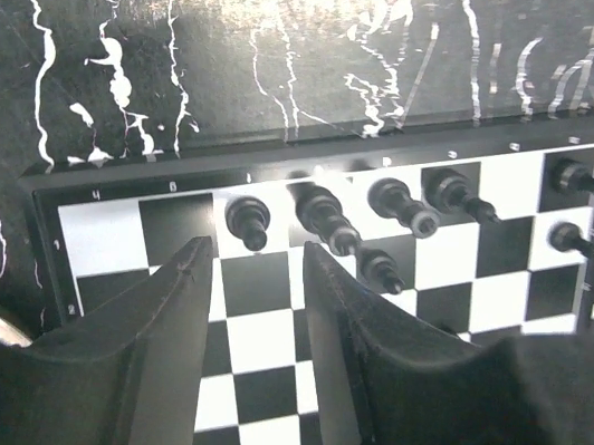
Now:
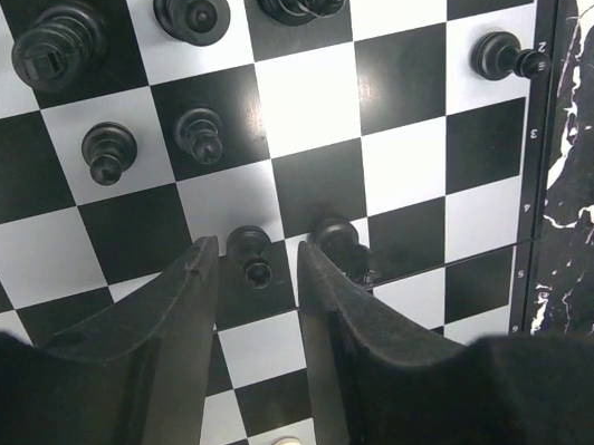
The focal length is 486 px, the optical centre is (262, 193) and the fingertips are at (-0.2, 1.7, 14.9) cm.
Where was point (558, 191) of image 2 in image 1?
out of view
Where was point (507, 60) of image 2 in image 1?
[572, 240]
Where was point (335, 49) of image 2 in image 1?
[467, 226]
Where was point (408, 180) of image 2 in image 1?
[499, 310]
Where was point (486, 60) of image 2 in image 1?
[557, 239]
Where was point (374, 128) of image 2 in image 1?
[483, 275]
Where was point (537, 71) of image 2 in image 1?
out of view
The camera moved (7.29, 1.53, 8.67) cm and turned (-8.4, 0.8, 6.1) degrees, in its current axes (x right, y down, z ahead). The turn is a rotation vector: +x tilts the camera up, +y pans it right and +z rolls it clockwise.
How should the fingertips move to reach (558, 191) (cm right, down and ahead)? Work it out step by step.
In image 1: out of view, so can't triangulate
Depth ≈ 21.4 cm
Right of the camera ≈ 13.2 cm
Down from the camera ≈ -0.1 cm
Offset = (right, down, depth) − fingertips = (13.2, -0.1, 21.4) − (-0.2, 1.7, 14.9) = (13.4, -1.8, 6.5) cm
Between the fingers? no
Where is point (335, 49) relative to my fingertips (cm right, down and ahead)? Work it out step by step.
In image 1: (467, 226)
Lens distortion: small
Without the rotation = (467, 226) rotated by (8.4, -0.8, -6.1) degrees = (458, 133)
Parallax in x = 458 − 335 = 123 px
Pixels from centre = 458 − 262 = 196 px
Depth = (focal length × move right − pixels from centre × move ahead) / parallax = (486 × 7.29 − 196 × 8.67) / 123 = (3542.94 − 1699.32) / 123 = 1843.62 / 123 = 15.0 cm
Right of the camera = (x − centre x) × depth / focal length = (335 − 262) × 15.0 / 486 = 2.3 cm
Down from the camera = (y − centre y) × depth / focal length = (49 − 193) × 15.0 / 486 = -4.4 cm
Offset = (right, down, depth) − fingertips = (2.3, -4.4, 15.0) − (-0.2, 1.7, 14.9) = (2.5, -6.1, 0.1) cm
Between the fingers? no
